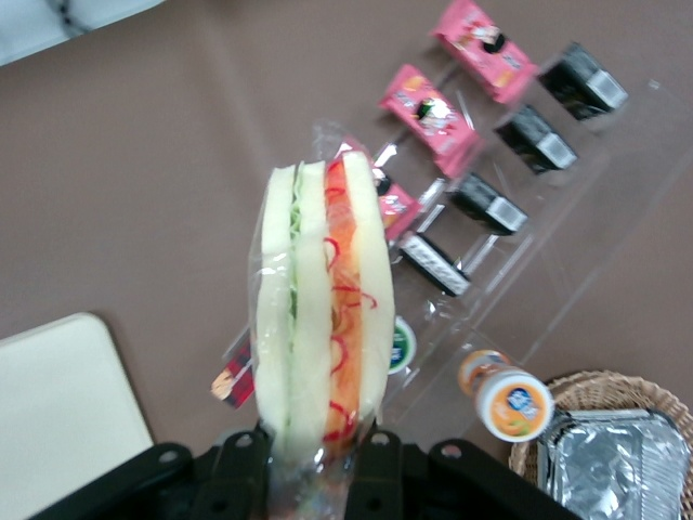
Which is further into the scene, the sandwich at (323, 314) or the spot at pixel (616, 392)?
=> spot at pixel (616, 392)
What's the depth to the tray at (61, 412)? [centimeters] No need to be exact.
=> 56
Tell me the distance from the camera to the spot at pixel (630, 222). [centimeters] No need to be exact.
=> 54
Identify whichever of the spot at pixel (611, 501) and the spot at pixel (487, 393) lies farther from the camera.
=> spot at pixel (611, 501)
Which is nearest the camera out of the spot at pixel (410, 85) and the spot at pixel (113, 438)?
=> spot at pixel (410, 85)
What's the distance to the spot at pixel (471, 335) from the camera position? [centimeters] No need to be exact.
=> 55
